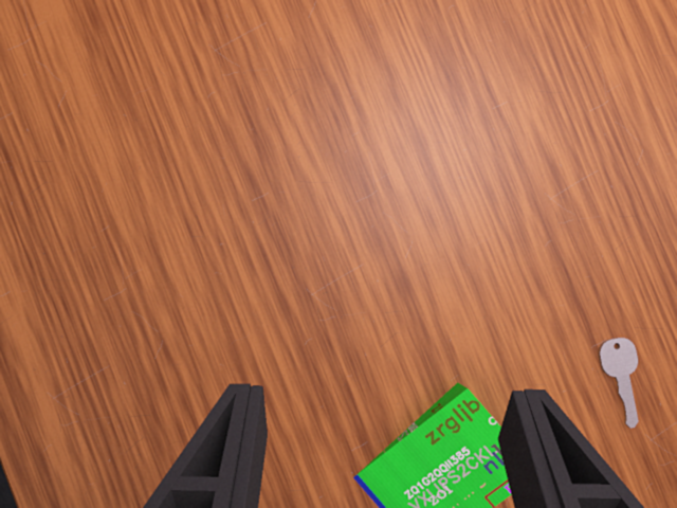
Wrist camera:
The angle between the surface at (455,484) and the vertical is 76 degrees.
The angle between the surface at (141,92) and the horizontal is 0 degrees.
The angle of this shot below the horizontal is 85 degrees.
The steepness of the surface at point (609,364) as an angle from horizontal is 1 degree.
